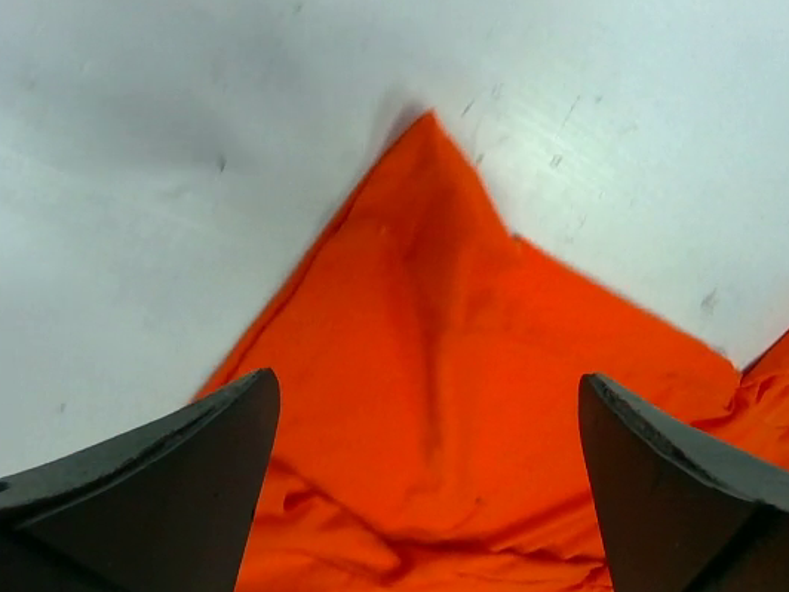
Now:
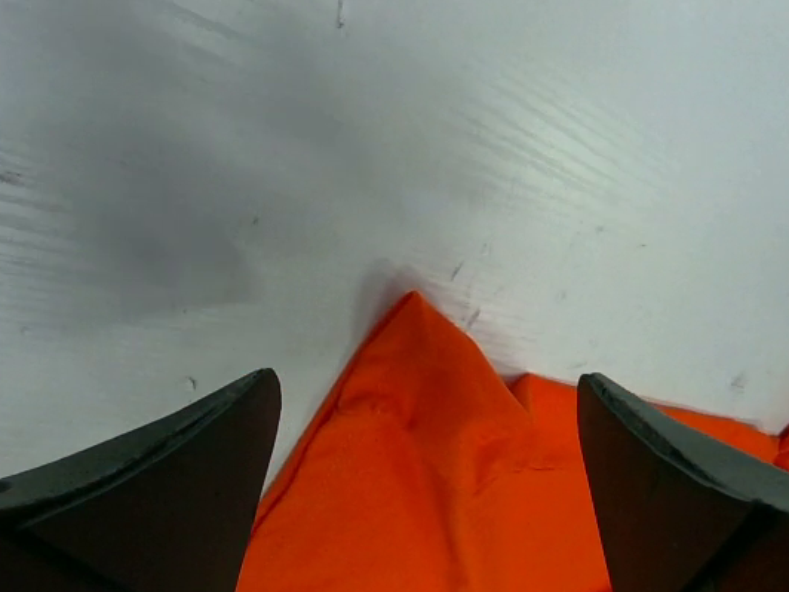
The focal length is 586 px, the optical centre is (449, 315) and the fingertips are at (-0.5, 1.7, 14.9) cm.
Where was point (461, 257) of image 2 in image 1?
[473, 94]
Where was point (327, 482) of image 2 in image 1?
[325, 300]
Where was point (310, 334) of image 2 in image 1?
[332, 138]
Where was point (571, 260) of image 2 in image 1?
[569, 125]
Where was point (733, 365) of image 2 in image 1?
[705, 283]
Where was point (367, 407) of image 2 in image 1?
[372, 226]
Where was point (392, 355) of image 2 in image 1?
[402, 176]
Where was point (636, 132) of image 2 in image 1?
[639, 9]
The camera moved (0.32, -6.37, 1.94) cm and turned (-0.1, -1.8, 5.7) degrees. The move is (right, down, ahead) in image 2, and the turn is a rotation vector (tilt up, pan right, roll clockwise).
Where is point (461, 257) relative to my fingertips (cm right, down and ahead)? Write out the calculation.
In image 1: (473, 94)
Lens distortion: small
Corrected for the turn = (473, 94) rotated by (0.1, 1.8, -5.7) degrees = (469, 90)
Disparity in y = 90 - 257 = -167 px
Pixels from centre = 90 - 315 = -225 px
Depth = (focal length * move down - pixels from centre * move ahead) / disparity = (586 * (-6.37) - (-225) * 1.94) / (-167) = (-3732.82 - (-436.5)) / (-167) = -3296.32 / (-167) = 19.7 cm
Right of the camera = (x - centre x) * depth / focal length = (461 - 449) * 19.7 / 586 = 0.4 cm
Down from the camera = (y - centre y) * depth / focal length = (257 - 315) * 19.7 / 586 = -1.9 cm
From the fingertips = (right, down, depth) - fingertips = (0.4, -1.9, 19.7) - (-0.5, 1.7, 14.9) = (0.9, -3.6, 4.8) cm
Would closing now pinch that exact spot? no
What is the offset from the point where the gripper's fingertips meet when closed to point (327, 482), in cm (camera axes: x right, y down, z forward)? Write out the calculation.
In image 1: (325, 300)
Lens distortion: small
Corrected for the turn = (325, 300) rotated by (0.1, 1.8, -5.7) degrees = (343, 310)
Disparity in y = 310 - 482 = -172 px
Pixels from centre = 310 - 315 = -5 px
Depth = (focal length * move down - pixels from centre * move ahead) / disparity = (586 * (-6.37) - (-5) * 1.94) / (-172) = (-3732.82 - (-9.7)) / (-172) = -3723.12 / (-172) = 21.6 cm
Right of the camera = (x - centre x) * depth / focal length = (327 - 449) * 21.6 / 586 = -4.5 cm
Down from the camera = (y - centre y) * depth / focal length = (482 - 315) * 21.6 / 586 = 6.2 cm
From the fingertips = (right, down, depth) - fingertips = (-4.5, 6.2, 21.6) - (-0.5, 1.7, 14.9) = (-4.0, 4.5, 6.7) cm
Would closing now pinch that exact spot? no
